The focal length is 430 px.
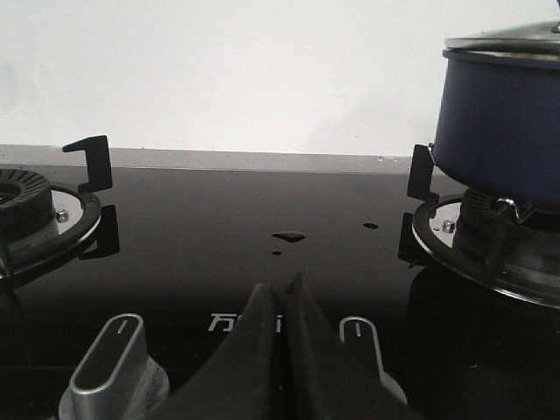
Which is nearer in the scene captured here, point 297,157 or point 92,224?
point 92,224

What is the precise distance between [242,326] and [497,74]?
23.8 cm

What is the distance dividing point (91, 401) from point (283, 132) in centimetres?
46.0

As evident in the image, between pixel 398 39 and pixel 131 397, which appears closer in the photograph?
pixel 131 397

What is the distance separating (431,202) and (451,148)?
0.100 metres

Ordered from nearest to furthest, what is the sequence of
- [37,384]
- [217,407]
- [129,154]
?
[217,407], [37,384], [129,154]

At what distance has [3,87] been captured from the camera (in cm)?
55.6

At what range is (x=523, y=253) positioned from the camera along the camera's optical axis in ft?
0.931

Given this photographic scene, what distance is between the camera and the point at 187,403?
63 millimetres

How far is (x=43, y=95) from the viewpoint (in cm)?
55.9

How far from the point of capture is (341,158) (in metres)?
0.566

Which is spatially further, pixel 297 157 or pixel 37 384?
pixel 297 157

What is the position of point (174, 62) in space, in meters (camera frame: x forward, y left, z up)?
(0.542, 0.132, 0.163)

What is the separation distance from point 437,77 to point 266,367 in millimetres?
536

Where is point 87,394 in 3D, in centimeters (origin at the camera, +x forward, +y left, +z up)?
(14.6, 6.5, -6.8)

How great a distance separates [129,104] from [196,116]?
86 millimetres

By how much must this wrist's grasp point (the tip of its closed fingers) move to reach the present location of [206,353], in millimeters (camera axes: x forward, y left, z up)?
(111, 38, -51)

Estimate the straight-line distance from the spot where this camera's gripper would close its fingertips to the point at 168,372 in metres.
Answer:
0.126

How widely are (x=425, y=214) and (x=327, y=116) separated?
0.236m

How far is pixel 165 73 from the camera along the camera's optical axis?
1.794 ft

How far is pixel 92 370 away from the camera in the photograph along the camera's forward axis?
0.156 m

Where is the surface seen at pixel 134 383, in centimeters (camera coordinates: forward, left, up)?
(16.8, 5.7, -7.4)

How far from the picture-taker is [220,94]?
557mm

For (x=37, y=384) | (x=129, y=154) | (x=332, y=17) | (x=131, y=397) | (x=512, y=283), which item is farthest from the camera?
(x=129, y=154)

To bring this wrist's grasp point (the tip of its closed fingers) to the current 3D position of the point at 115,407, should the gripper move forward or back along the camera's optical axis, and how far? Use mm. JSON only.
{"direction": "forward", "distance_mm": 38}

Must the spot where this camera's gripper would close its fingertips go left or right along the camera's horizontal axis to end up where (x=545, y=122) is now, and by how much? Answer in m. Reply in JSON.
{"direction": "right", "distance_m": 0.148}

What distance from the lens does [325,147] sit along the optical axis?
0.582 meters
